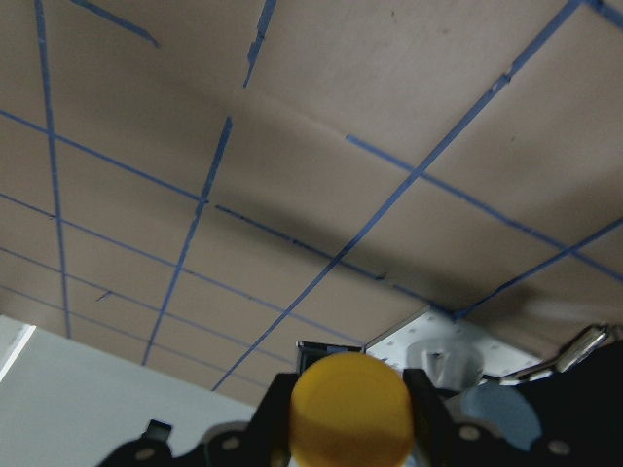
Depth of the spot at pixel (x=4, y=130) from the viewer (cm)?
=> 68.5
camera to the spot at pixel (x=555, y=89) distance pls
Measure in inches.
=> 17.7
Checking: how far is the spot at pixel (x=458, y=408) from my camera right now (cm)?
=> 63.3
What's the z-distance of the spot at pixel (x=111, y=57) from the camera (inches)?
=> 21.2
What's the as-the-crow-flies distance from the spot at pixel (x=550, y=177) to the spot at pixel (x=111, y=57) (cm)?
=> 54.0
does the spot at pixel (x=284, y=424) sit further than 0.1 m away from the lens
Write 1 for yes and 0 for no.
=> 1
